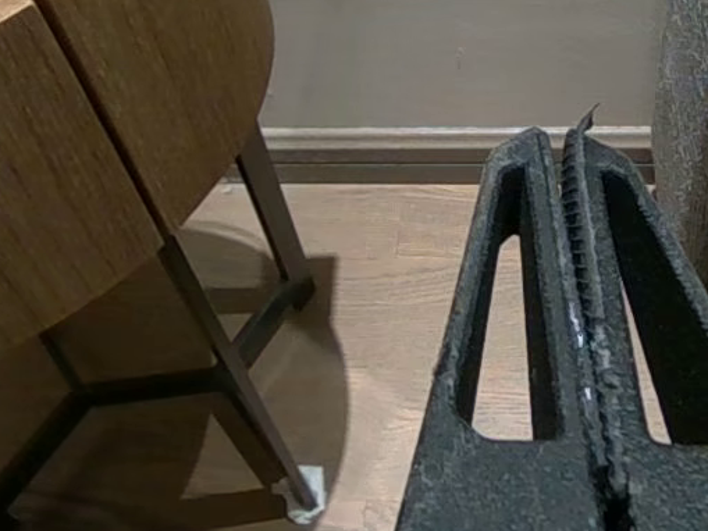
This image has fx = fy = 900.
Input: Looking at this photo, what's the depth of the spot at (227, 56), in inches?
Output: 17.4 inches.
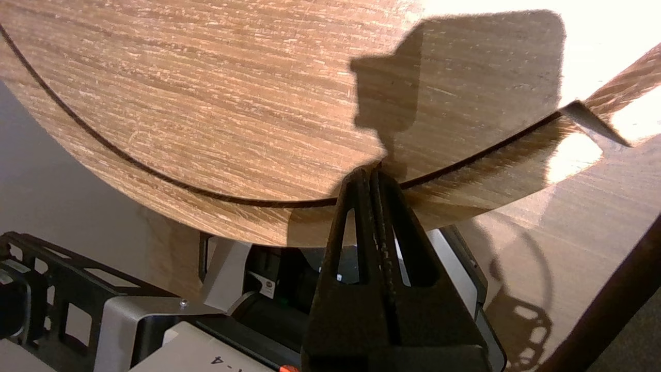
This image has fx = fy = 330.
Input: Looking at this photo, what's the depth of the spot at (342, 121), in inches?
Output: 5.3 inches.
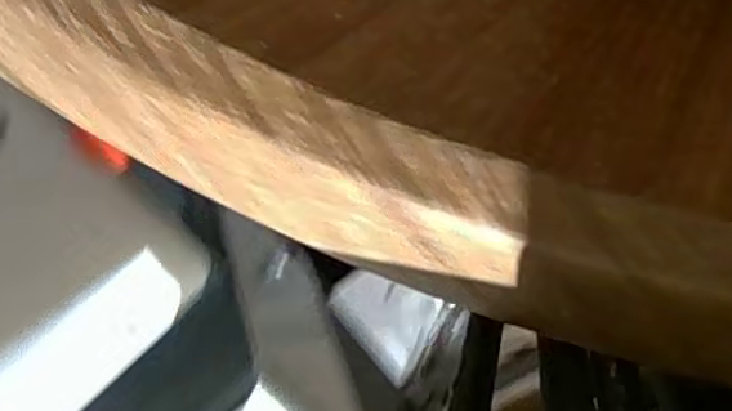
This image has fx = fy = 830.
Input: Looking at this photo, what's the depth of the spot at (50, 156), in inches?
Output: 10.4 inches.
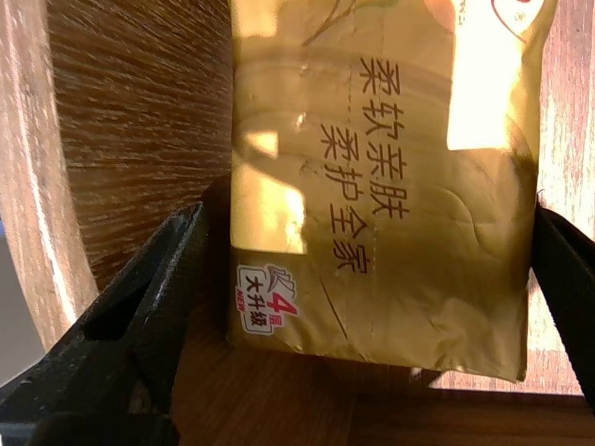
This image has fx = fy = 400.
Input: Looking at this photo, what's the depth of the spot at (562, 114), in inches?
Output: 5.8 inches.
